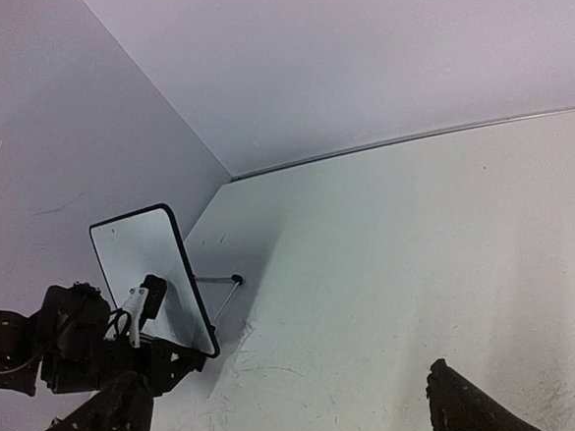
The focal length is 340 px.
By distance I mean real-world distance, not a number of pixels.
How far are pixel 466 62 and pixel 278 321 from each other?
1.520ft

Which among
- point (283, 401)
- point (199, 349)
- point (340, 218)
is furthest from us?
point (340, 218)

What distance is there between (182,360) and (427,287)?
315 millimetres

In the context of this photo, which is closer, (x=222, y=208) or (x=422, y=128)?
(x=422, y=128)

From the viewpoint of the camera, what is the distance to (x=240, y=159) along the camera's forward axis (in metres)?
0.858

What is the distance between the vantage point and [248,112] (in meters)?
0.715

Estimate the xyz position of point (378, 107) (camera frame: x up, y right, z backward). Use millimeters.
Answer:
(192, 162, -566)

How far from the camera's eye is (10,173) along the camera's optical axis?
0.504 meters

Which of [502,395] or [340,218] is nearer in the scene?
[502,395]

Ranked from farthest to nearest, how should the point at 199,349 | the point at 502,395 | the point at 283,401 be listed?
1. the point at 199,349
2. the point at 283,401
3. the point at 502,395

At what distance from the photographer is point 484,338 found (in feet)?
0.854

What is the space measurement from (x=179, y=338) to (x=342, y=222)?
28.9 centimetres

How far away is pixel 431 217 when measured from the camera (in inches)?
15.76

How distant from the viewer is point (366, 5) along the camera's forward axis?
43.0cm

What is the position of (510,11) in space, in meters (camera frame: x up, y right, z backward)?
(0.279, 0.302, -0.332)

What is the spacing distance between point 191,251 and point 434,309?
53.9cm

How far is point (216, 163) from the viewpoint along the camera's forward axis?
2.976ft

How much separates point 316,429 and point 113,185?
2.080ft

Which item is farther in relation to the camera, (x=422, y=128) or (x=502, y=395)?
(x=422, y=128)

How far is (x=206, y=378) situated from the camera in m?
0.421

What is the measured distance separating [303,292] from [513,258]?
0.867ft

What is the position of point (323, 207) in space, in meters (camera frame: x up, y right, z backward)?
(0.013, 0.059, -0.546)

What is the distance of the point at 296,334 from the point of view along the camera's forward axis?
394 mm
